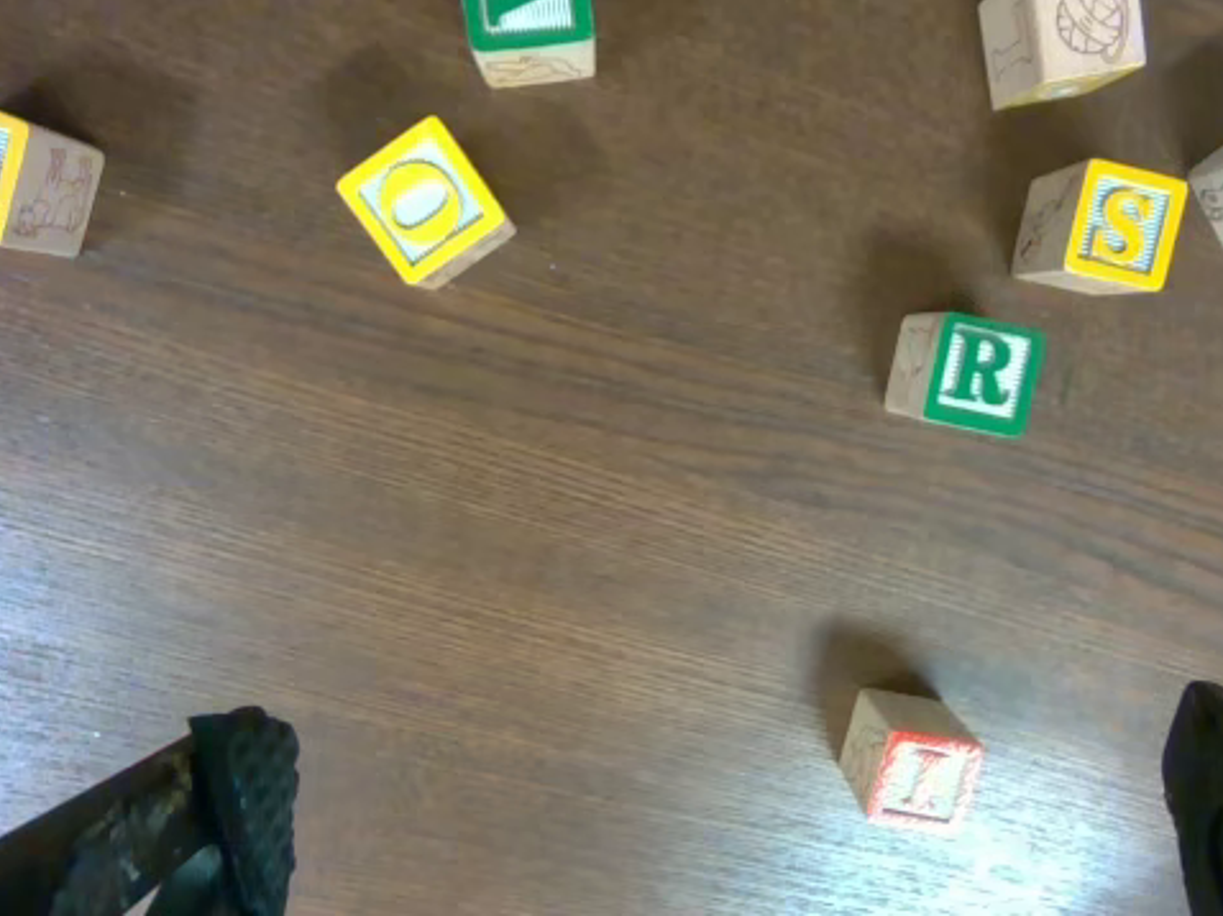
If you average the pixel positions of the block seen at (x=415, y=195) and the small green-faced cube seen at (x=968, y=362), is the result to the left or right of the block seen at (x=415, y=195)? Answer: right
If the yellow cube seen at (x=1104, y=208) and the block seen at (x=415, y=195) are sorted by x with reverse=True, which ends up last, the yellow cube seen at (x=1104, y=208) or the block seen at (x=415, y=195)? Answer: the block
